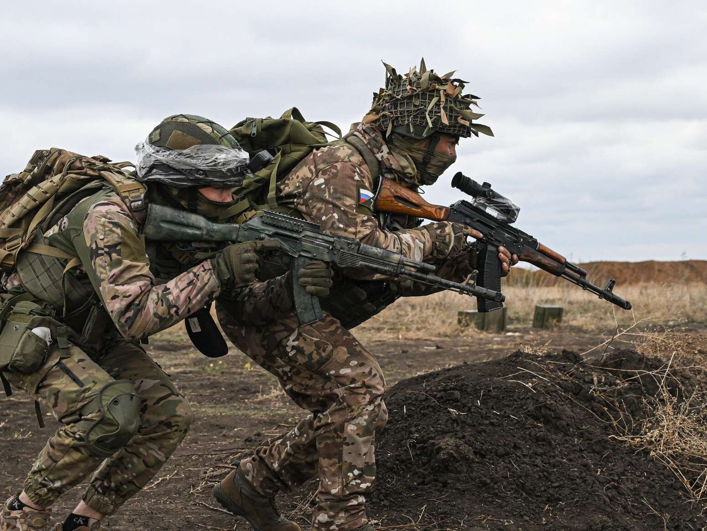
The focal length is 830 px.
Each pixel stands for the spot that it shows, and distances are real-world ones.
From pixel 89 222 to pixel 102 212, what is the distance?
71 millimetres

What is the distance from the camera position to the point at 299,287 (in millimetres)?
4056

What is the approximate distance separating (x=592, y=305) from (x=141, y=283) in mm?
13051

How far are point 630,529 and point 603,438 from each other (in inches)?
32.0

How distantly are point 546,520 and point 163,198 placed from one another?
2617 mm

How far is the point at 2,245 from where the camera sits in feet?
13.2

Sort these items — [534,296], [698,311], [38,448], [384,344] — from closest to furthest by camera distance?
1. [38,448]
2. [384,344]
3. [698,311]
4. [534,296]

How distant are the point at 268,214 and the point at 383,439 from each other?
6.31 feet

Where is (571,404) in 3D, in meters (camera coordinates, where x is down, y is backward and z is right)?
(0.91, -5.39, 1.43)

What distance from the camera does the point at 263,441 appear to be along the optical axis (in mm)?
5635

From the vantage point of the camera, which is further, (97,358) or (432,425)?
(432,425)

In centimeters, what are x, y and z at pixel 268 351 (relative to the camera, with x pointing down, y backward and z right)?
(44, -432, -44)

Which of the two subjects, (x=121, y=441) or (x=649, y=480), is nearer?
(x=121, y=441)

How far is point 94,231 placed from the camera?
3651 millimetres

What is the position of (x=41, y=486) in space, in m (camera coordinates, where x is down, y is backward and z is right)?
(0.99, -3.82, -1.40)

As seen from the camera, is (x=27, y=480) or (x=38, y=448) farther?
(x=38, y=448)

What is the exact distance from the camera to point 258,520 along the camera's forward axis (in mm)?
4460

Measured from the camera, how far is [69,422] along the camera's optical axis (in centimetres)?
378

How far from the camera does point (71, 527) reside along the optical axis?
407 cm

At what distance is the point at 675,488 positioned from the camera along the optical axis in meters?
4.84

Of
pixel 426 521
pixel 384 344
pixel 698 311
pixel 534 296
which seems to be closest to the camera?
pixel 426 521

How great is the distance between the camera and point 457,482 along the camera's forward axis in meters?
4.74

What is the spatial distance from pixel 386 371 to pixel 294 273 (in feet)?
17.6
